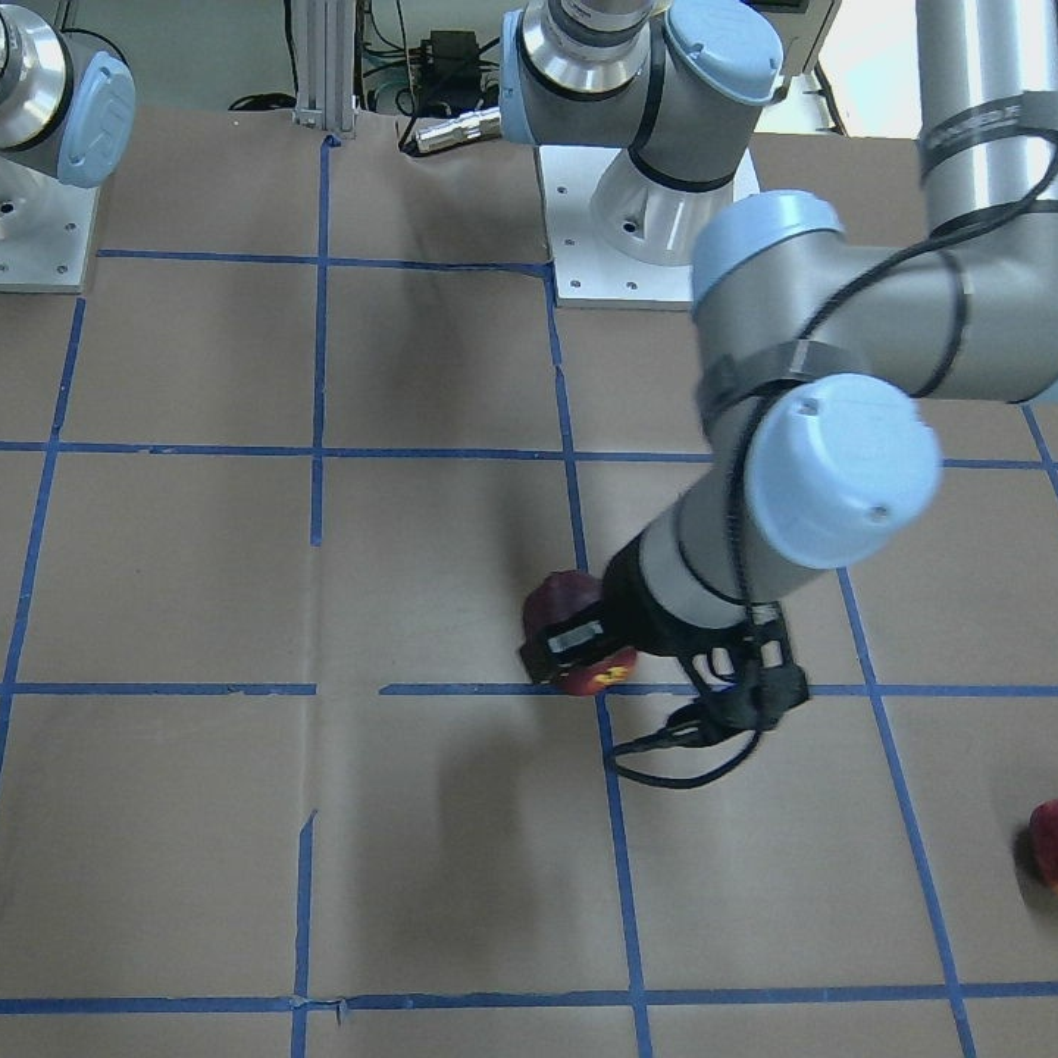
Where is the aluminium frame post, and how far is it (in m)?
(325, 28), 1.087 m
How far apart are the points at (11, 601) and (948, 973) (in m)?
0.800
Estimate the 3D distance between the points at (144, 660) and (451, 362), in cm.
42.6
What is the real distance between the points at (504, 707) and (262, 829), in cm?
21.9
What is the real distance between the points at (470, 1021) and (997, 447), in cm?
74.3
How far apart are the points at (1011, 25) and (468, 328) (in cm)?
59.0
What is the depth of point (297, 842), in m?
0.792
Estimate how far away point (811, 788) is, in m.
0.831
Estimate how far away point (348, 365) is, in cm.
102.4
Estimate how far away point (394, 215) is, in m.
1.140
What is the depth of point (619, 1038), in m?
0.734
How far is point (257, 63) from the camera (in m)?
2.289
